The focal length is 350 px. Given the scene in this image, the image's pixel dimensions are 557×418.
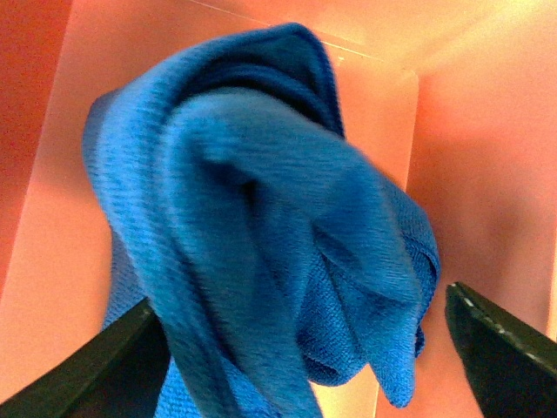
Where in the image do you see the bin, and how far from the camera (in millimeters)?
(487,174), 168 millimeters

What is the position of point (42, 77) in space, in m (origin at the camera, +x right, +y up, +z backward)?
(-0.133, 0.077, -0.193)

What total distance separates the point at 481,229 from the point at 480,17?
11.9cm

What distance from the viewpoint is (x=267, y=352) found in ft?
0.28

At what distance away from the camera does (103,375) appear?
0.217 feet

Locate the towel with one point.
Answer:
[262, 236]

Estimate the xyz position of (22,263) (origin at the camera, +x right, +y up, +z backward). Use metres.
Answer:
(-0.139, -0.027, -0.186)

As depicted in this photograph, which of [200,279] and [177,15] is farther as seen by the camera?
[177,15]

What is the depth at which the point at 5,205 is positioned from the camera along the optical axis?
0.602 feet

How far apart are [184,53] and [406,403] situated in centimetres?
15.9

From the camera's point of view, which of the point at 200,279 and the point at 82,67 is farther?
the point at 82,67

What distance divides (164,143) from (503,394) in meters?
0.10

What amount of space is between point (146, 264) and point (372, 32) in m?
0.21

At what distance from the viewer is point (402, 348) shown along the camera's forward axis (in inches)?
5.54

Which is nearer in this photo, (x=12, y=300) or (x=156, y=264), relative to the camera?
(x=156, y=264)

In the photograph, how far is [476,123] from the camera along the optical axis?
0.18 metres

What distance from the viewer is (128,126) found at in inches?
2.91

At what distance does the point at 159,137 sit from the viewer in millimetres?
74

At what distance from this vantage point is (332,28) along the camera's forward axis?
0.728ft
